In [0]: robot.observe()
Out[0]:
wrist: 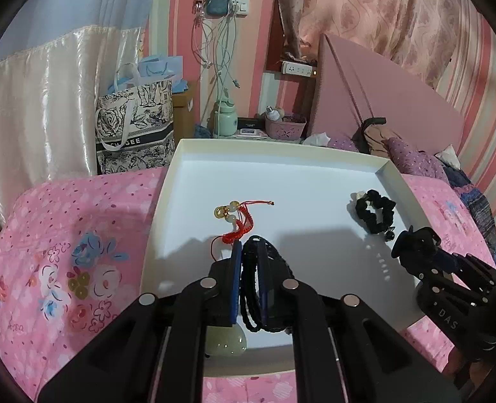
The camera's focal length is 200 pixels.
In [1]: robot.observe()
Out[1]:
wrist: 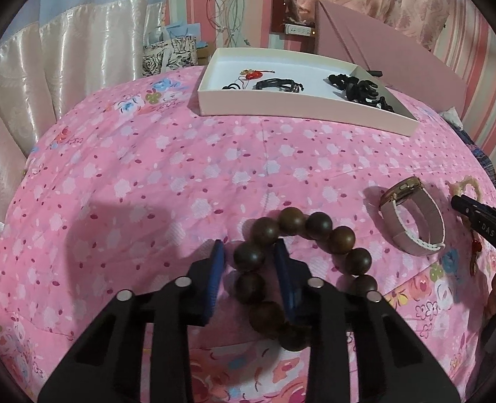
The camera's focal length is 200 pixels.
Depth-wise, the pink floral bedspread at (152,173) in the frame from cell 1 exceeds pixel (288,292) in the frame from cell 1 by 0.088 metres.
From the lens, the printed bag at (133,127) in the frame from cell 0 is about 0.456 metres away.
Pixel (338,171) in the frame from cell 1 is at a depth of 0.172 metres.
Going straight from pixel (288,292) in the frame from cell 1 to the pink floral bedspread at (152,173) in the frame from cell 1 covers 0.148 metres.
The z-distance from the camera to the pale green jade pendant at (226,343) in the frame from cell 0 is 0.115 metres.
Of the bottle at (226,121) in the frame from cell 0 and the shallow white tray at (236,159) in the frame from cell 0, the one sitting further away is the bottle.
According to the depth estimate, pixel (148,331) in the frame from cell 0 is 0.048 metres from the camera.
